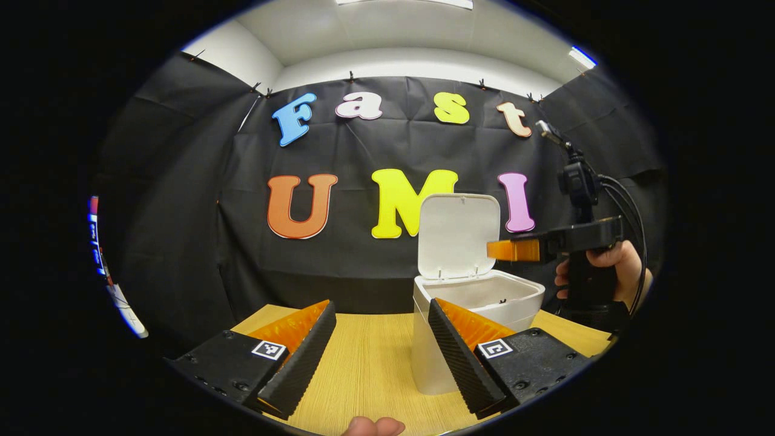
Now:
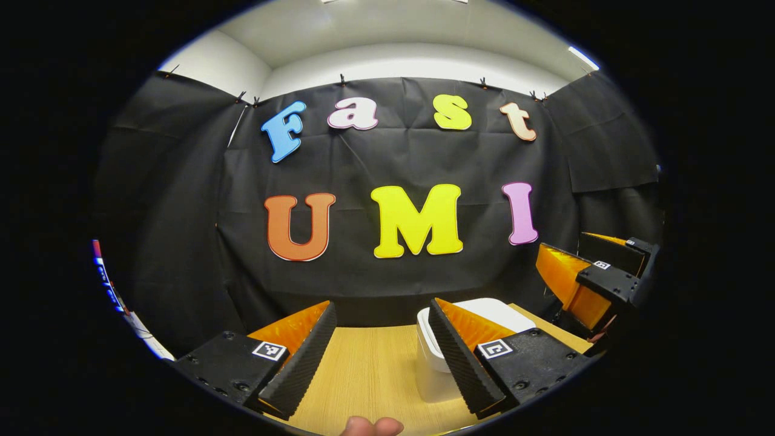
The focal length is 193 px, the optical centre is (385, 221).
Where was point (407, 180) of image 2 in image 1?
[406, 164]
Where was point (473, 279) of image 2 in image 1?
hidden
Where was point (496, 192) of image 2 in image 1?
[492, 181]
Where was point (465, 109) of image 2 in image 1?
[463, 106]
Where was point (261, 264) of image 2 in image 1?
[258, 241]
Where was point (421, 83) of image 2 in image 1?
[424, 82]
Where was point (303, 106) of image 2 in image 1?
[313, 98]
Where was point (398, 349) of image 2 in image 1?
[392, 334]
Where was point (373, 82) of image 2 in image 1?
[379, 80]
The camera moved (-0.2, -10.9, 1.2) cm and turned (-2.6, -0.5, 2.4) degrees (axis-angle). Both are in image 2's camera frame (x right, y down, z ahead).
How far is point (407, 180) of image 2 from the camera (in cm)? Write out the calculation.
Same point in image 1: (406, 164)
Lens distortion: too large to triangulate
Depth ≈ 66.6 cm
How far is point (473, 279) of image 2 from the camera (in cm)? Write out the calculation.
Same point in image 1: hidden, so can't triangulate
Depth ≈ 68.1 cm
